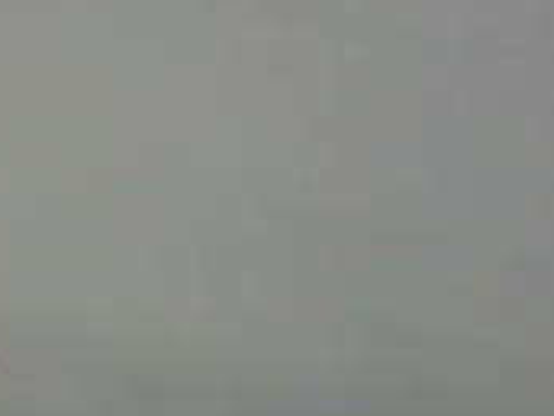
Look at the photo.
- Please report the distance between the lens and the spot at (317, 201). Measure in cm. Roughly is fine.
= 21
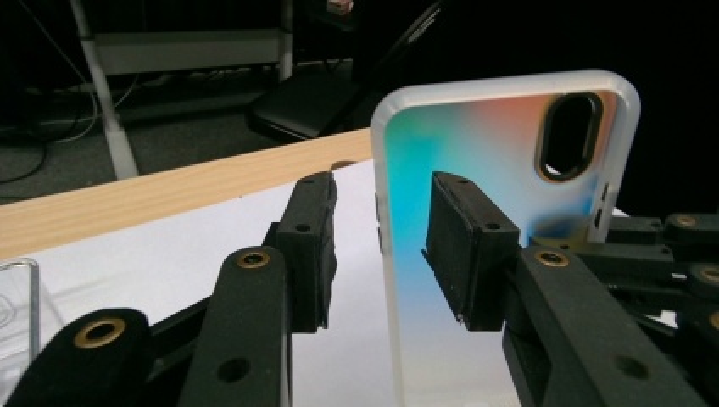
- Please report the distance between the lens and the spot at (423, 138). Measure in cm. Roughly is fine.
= 11
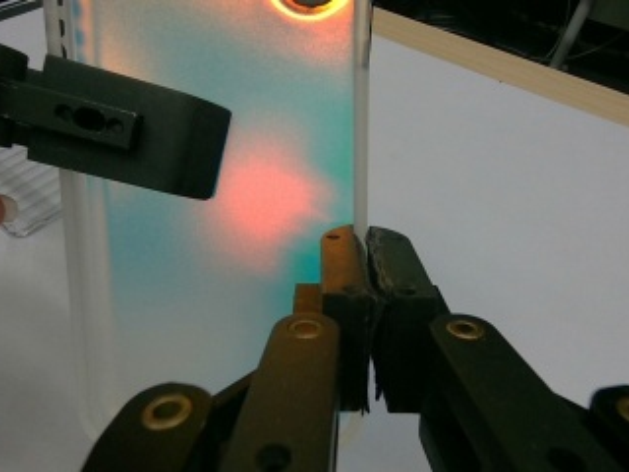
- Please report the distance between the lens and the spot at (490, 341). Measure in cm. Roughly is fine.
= 7
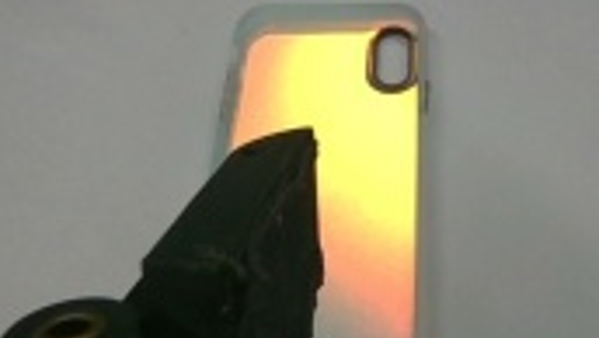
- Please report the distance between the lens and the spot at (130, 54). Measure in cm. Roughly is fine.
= 31
